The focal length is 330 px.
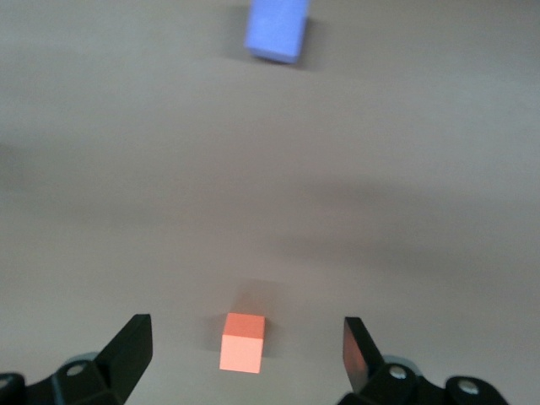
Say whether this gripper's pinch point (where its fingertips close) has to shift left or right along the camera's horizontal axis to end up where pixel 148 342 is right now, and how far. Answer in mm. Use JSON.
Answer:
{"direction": "left", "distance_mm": 45}

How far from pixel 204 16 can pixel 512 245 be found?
551 millimetres

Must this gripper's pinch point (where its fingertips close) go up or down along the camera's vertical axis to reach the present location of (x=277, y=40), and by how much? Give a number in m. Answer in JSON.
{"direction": "up", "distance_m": 0.244}

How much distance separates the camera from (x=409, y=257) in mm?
503

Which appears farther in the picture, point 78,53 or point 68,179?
point 68,179

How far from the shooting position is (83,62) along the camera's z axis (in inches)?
16.92

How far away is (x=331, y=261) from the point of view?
1.662 ft

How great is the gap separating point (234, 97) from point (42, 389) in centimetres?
39.4

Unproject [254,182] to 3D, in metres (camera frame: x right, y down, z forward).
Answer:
(-0.026, -0.031, 0.473)

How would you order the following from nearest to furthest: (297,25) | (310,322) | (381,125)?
(297,25) < (381,125) < (310,322)

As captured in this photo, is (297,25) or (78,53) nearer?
(297,25)

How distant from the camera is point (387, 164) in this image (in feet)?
1.52

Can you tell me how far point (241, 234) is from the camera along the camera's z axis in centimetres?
49.5

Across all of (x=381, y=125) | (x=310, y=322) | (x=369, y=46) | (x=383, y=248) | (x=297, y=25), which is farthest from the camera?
(x=310, y=322)

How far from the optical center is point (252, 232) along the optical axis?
495 mm

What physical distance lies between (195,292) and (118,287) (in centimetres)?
12.4

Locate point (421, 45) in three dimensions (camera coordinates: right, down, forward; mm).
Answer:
(194, -205, 420)

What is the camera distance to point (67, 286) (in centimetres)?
52.4

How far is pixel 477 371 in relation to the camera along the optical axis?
56.1 cm

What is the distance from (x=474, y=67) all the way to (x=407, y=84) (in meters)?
0.09

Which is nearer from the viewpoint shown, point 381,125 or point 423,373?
point 381,125

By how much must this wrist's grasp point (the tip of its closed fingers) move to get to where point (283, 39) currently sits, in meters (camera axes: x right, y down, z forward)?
(0.024, -0.245, 0.203)

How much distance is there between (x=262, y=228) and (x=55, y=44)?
0.37 metres

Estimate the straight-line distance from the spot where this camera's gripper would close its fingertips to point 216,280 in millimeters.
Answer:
368

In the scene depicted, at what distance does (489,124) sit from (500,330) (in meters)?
0.34

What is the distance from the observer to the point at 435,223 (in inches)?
19.15

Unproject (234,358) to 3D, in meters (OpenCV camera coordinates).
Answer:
(-0.058, 0.234, 0.492)
